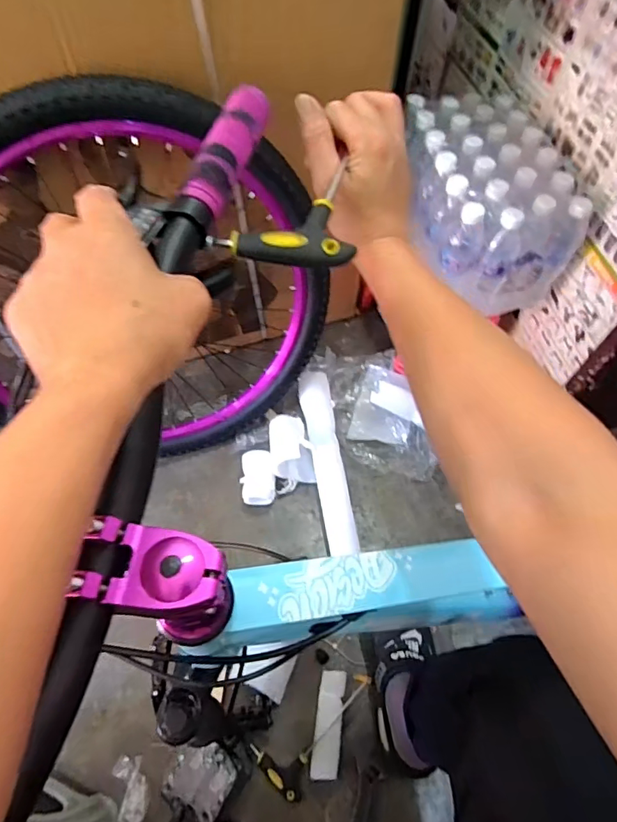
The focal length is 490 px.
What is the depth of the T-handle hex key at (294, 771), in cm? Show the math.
Edge pixels: (250, 752), (369, 682)
Physical size ≈ 22.2 cm
Apparent size = √((369 − 250)² + (752 − 682)²) = 138 px
Depth = focal length × physical size / apparent size = 490 × 22.2 / 138 = 78.8 cm
